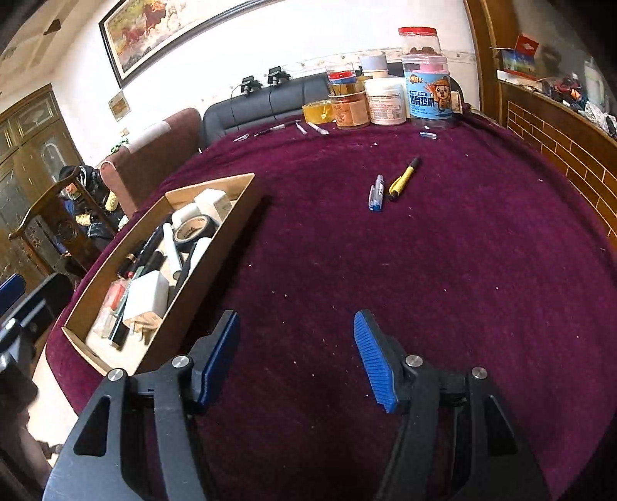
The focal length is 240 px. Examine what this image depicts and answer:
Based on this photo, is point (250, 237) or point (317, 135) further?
point (317, 135)

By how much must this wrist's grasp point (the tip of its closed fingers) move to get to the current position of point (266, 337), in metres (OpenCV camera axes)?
(-0.024, 0.029, 0.044)

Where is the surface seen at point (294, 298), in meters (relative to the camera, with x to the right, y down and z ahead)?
(-0.002, 0.038, 0.194)

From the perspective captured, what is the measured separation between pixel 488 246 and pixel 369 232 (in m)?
0.123

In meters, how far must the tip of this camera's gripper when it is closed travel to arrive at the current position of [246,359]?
0.067

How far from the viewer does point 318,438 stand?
0.362 ft

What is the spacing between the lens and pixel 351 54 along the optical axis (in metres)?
1.165

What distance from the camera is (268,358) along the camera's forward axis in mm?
160

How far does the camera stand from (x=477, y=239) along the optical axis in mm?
178

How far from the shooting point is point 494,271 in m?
0.150

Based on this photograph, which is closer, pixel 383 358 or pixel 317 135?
pixel 383 358

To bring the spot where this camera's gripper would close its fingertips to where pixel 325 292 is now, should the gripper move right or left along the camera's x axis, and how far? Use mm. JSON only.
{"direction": "right", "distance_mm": 22}

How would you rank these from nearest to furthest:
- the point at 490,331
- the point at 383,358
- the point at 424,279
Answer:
the point at 383,358 → the point at 490,331 → the point at 424,279

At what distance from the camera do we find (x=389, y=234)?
216mm

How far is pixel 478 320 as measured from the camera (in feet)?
0.426

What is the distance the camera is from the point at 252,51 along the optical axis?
4.071 ft

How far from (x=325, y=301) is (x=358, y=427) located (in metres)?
0.100

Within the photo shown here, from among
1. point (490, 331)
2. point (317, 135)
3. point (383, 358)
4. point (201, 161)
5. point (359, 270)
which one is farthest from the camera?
point (201, 161)

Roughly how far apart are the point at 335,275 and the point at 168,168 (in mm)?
1619

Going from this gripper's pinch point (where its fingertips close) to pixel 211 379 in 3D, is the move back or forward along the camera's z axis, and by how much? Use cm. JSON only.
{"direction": "back", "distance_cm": 5.8}

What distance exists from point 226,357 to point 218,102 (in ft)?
6.649

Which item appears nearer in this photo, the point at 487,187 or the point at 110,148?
the point at 487,187

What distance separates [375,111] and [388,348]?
0.507 m

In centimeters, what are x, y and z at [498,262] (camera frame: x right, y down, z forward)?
(17.8, 0.9, 15.4)

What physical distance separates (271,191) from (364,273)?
0.203 m

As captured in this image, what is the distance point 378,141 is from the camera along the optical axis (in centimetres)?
38.4

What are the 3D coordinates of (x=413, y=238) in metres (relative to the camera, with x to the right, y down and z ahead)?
(0.110, -0.013, 0.203)
